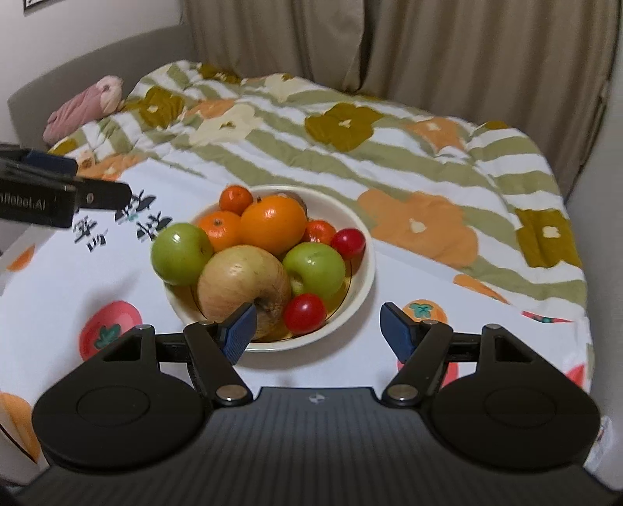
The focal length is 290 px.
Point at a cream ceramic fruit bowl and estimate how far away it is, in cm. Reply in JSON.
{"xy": [360, 288], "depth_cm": 23.5}
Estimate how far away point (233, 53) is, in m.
1.30
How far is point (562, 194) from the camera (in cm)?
92.8
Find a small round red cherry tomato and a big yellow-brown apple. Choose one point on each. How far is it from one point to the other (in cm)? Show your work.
Small round red cherry tomato: pixel (305, 313), depth ≈ 20.6 cm
Big yellow-brown apple: pixel (243, 286), depth ≈ 18.8 cm
Difference in the image plane ≈ 4.6 cm
Depth difference = 20.6 - 18.8 = 1.8 cm
Total distance = sqrt(difference in the image plane^2 + depth difference^2) = sqrt(4.6^2 + 1.8^2) = 4.9 cm
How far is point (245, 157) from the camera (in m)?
0.78
